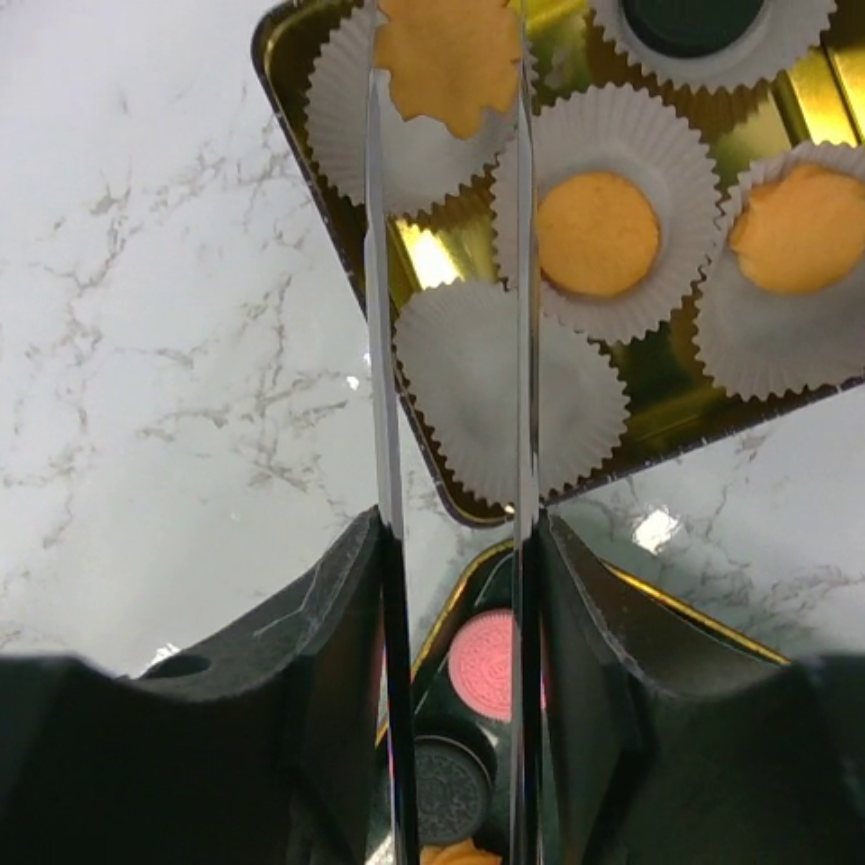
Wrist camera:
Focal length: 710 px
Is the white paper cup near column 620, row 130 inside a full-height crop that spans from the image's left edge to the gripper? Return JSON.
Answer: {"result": "no"}
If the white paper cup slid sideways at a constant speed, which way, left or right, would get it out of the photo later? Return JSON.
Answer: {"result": "left"}
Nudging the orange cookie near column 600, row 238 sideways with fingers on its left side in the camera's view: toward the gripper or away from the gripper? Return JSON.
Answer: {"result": "away from the gripper"}
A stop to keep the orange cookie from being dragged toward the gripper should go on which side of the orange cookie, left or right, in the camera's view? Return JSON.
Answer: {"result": "left"}
